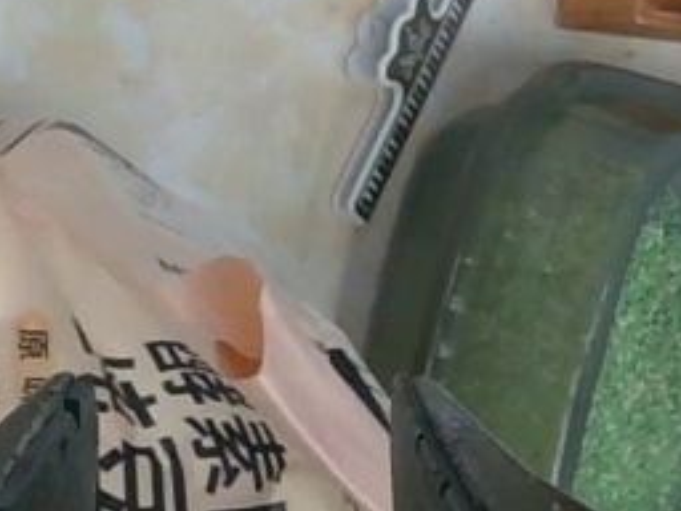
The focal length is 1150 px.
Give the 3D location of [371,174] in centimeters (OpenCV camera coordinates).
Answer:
(1.1, -3.5, 49.4)

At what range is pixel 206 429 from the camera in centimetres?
27.1

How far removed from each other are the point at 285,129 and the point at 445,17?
0.09 m

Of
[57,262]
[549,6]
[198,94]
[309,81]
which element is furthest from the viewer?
[549,6]

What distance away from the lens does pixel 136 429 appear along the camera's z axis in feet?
0.87

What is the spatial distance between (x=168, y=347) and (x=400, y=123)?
25.5cm

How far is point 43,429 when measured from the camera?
0.387 ft

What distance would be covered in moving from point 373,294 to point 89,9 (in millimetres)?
180

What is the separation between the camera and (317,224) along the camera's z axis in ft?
1.62

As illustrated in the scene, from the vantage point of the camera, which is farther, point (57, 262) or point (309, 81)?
point (309, 81)

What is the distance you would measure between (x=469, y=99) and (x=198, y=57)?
5.61 inches

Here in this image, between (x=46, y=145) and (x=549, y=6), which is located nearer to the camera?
(x=46, y=145)

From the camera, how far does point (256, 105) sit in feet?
1.53

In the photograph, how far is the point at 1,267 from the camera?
27.7 cm

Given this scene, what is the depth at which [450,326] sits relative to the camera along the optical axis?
1.489 ft

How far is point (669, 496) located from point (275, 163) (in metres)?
0.32

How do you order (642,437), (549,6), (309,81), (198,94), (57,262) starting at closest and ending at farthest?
(57,262) < (198,94) < (309,81) < (549,6) < (642,437)

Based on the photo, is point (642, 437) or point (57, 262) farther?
point (642, 437)

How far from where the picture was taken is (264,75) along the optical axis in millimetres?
469

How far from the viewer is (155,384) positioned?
0.884 ft

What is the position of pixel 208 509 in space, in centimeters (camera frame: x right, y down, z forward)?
(-3.2, 6.0, 26.9)

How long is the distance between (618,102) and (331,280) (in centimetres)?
13.9

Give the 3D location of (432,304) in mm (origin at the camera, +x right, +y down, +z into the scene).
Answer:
(34, 19, 456)
